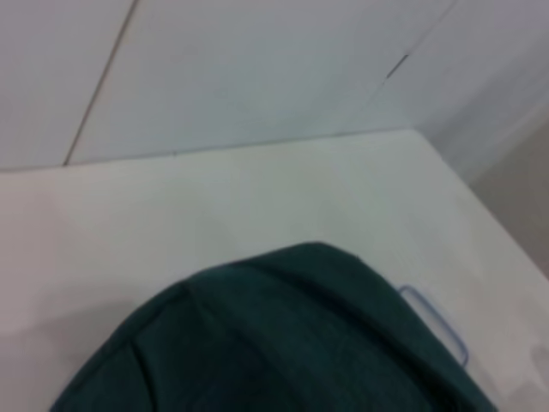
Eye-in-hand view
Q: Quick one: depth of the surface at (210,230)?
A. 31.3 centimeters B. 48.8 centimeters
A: B
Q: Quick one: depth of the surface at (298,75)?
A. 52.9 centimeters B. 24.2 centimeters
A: A
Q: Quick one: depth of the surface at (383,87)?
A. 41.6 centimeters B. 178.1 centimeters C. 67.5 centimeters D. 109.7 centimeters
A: C
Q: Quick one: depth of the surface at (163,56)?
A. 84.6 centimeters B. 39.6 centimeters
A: B
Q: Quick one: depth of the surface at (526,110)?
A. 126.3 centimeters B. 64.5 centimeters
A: A
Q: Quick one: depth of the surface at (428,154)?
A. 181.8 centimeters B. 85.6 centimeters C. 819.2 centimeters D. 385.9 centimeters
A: B
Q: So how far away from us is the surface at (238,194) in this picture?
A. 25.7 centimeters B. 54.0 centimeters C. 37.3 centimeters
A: B
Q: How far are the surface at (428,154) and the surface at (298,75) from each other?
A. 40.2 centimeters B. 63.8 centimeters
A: A
